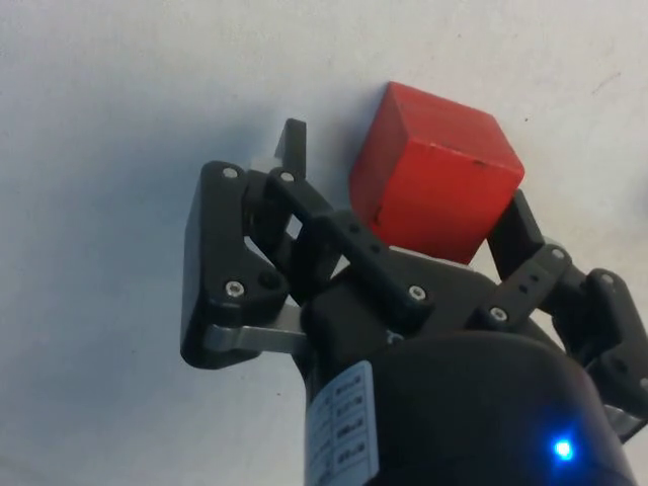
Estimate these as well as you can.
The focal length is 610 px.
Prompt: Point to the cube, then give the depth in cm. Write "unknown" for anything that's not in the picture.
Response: x=436, y=181, 23 cm

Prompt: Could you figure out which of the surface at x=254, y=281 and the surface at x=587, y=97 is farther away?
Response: the surface at x=587, y=97

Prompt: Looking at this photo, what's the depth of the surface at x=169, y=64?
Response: 25 cm

